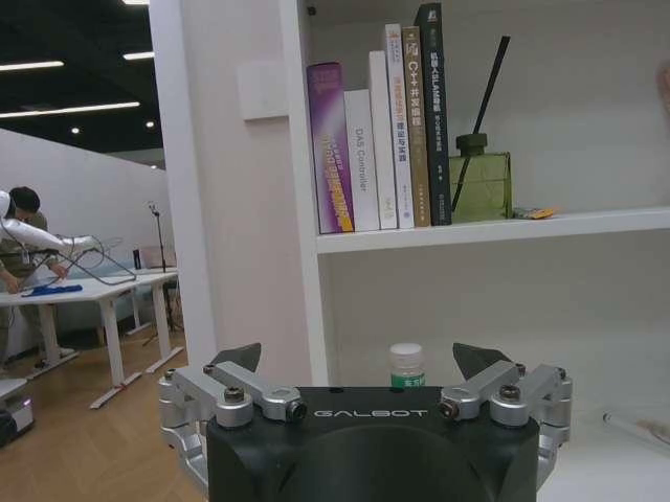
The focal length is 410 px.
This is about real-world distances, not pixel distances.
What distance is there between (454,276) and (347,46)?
41.2 centimetres

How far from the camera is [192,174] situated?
2.248 ft

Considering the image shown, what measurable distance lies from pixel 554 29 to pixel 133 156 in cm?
614.9

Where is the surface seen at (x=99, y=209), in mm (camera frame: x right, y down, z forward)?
(-2662, -529, 4626)

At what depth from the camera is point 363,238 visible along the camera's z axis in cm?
45.0

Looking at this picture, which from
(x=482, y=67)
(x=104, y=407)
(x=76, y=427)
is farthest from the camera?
(x=104, y=407)

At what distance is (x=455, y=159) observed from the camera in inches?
21.66

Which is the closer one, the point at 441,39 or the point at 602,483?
the point at 441,39

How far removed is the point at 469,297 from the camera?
693 mm

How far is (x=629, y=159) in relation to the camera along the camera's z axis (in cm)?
66.2

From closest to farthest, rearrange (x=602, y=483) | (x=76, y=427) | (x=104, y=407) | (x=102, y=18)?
(x=602, y=483)
(x=76, y=427)
(x=104, y=407)
(x=102, y=18)

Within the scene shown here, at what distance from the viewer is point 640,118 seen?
0.655m

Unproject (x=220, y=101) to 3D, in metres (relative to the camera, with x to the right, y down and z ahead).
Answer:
(-0.191, -0.256, 0.679)

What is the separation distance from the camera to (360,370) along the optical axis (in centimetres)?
71.2

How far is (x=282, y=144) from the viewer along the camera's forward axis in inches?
26.78

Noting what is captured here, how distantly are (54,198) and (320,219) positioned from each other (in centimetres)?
450.2

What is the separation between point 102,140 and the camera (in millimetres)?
5728

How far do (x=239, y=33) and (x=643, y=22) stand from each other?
2.092 ft

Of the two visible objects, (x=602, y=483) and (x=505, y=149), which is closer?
(x=602, y=483)

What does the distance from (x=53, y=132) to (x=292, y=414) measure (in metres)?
6.668

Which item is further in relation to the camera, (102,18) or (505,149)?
(102,18)

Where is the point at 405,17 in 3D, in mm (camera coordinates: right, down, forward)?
(109, -373, 637)

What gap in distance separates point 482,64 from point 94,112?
6.474 metres
